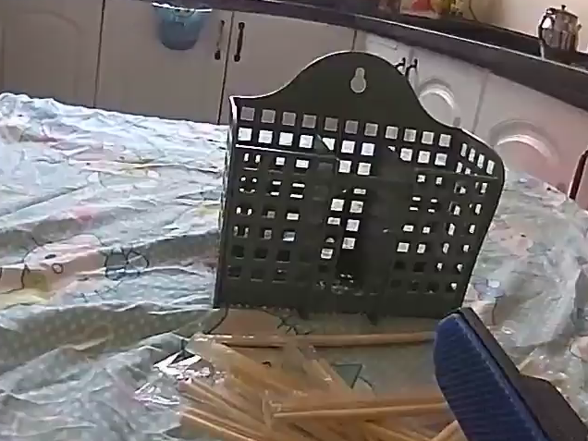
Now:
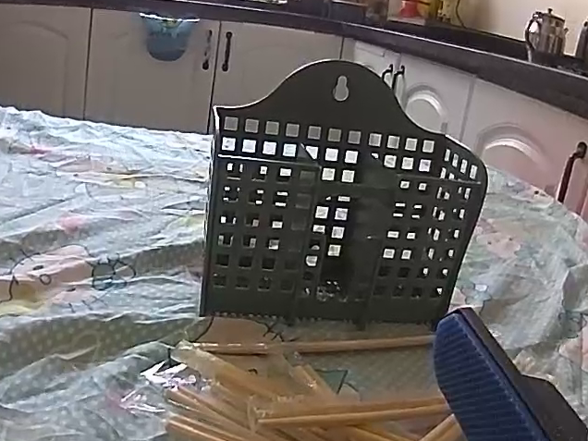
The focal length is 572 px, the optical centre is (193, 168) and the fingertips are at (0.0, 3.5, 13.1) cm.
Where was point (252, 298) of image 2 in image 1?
[267, 290]
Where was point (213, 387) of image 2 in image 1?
[227, 380]
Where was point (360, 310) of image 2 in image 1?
[374, 304]
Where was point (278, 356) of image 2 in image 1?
[293, 349]
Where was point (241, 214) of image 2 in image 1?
[257, 206]
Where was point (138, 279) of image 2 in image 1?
[151, 269]
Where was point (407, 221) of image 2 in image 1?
[422, 215]
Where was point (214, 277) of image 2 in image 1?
[229, 269]
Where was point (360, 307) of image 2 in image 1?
[374, 301]
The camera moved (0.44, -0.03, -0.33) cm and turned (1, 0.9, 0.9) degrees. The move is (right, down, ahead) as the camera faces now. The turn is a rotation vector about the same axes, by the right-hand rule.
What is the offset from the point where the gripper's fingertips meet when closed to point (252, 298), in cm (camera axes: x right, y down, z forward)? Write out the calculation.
Match in image 1: (267, 290)
Lens distortion: small
Without the rotation = (267, 290) rotated by (-1, -0.9, -0.9) degrees = (260, 299)
Parallax in x = 260 - 252 = 8 px, too small to triangulate
Estimated depth ≈ 35.6 cm
Right of the camera ≈ 3.8 cm
Down from the camera ≈ 8.3 cm
Offset = (right, down, depth) - fingertips = (3.8, 8.3, 35.6) - (0.0, 3.5, 13.1) = (3.8, 4.8, 22.5) cm
Between the fingers? no
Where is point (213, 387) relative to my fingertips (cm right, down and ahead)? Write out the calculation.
Match in image 1: (227, 380)
Lens distortion: small
Without the rotation = (227, 380) rotated by (-1, -0.9, -0.9) degrees = (222, 391)
Parallax in x = 222 - 213 = 9 px, too small to triangulate
Estimated depth ≈ 28.4 cm
Right of the camera ≈ 1.1 cm
Down from the camera ≈ 11.5 cm
Offset = (right, down, depth) - fingertips = (1.1, 11.5, 28.4) - (0.0, 3.5, 13.1) = (1.1, 8.0, 15.3) cm
Between the fingers? no
